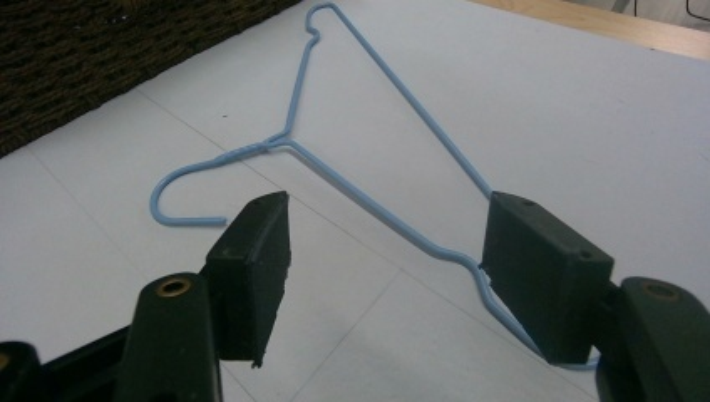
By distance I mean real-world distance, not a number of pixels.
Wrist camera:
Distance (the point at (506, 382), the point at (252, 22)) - 0.379 m.
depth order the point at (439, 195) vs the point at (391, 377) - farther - The point at (439, 195).
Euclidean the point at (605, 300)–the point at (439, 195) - 0.156 m.
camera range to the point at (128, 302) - 0.194 m.
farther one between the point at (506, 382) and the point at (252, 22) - The point at (252, 22).
